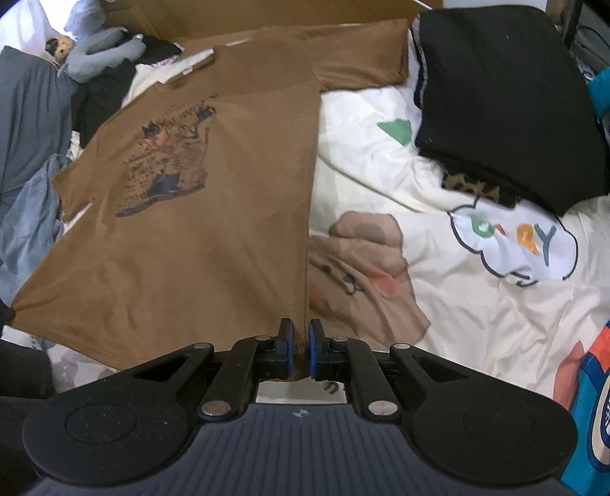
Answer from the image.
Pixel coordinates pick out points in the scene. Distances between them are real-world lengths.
> The spot at (351, 313) and the spot at (342, 276): distance? Roughly is fine. Use a full sentence.
The distance of the spot at (351, 313) from the spot at (342, 276) is about 40 mm.
> Along the viewing direction, how far away is the spot at (345, 303)? Roughly is fine. Use a full sentence.
The distance between the lens and the spot at (345, 303) is 283 mm.
> How far away from the viewer does the spot at (73, 208) sit? Roughly is fine. Use a full sentence.
Judging by eye, the spot at (73, 208) is 518 mm from the camera.
> What is the distance between the spot at (73, 208) and the spot at (536, 202), measured point to point? Roughly is fine. Use a full sentence.
The actual distance between the spot at (73, 208) and the spot at (536, 202) is close to 877 mm.
